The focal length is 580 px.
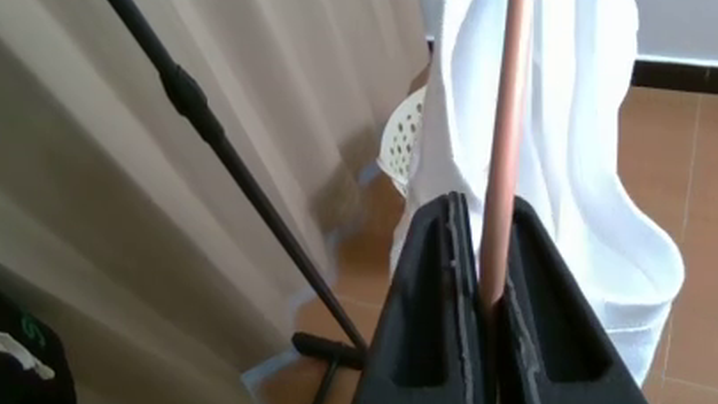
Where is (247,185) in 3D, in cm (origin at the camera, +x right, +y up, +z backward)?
(-14.1, 2.1, -77.8)

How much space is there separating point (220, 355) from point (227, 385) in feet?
0.272

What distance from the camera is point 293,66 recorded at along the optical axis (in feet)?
3.894

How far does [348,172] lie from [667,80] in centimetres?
89.2

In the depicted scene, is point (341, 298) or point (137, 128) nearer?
point (137, 128)

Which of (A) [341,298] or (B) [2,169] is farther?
(A) [341,298]

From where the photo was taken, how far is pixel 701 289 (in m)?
1.165

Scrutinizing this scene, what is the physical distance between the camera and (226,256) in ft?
3.617

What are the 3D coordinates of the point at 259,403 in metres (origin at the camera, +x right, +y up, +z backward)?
(-0.218, -0.451, -1.311)

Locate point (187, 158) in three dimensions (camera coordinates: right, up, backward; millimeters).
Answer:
(-289, 73, -1044)

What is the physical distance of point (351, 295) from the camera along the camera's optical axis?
142.3 centimetres

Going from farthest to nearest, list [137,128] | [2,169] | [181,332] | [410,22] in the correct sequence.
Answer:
1. [410,22]
2. [181,332]
3. [137,128]
4. [2,169]

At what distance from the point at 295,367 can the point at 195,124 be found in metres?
0.820

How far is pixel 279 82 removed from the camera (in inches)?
45.90

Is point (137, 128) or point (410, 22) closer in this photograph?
point (137, 128)

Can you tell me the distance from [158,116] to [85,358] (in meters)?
0.382

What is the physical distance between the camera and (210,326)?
3.833ft

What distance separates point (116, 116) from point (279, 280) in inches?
25.08

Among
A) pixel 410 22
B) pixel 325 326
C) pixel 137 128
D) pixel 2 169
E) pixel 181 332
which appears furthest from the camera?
pixel 410 22

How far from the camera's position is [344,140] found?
147.5 centimetres

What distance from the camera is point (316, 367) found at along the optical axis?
133.8 centimetres

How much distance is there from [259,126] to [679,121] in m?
1.069

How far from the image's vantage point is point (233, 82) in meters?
1.071
